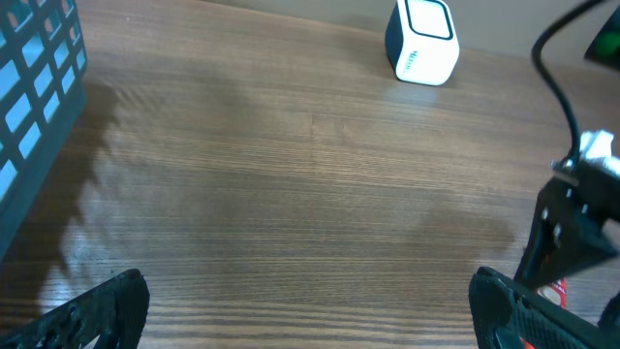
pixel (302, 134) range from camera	345 mm.
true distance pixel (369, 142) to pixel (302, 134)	78 mm.
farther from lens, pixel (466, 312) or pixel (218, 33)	Pixel (218, 33).
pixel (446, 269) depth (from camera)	266 mm.
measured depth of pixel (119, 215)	237 mm.
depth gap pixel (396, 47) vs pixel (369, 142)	105 mm.
